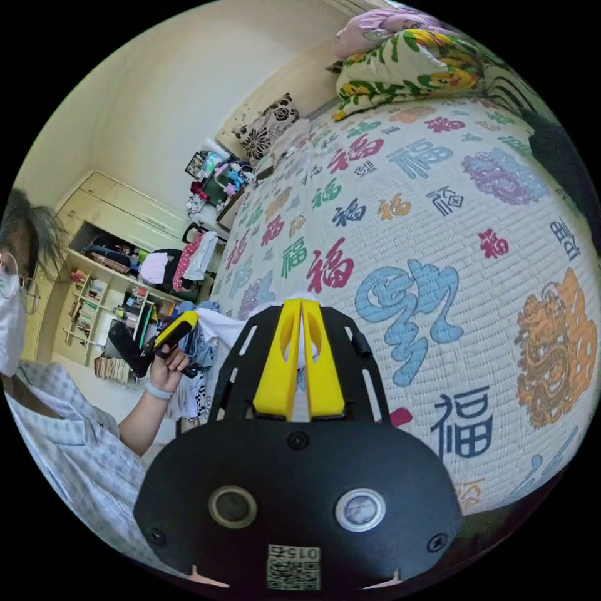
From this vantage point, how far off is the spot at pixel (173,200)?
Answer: 1.795 m.
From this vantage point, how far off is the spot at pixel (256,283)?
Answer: 0.484 m.
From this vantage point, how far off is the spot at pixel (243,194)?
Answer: 1.300 m.
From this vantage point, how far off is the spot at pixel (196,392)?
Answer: 0.489 m.
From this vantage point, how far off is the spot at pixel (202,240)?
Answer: 1.315 m.
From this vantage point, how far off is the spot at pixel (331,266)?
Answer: 0.304 m.
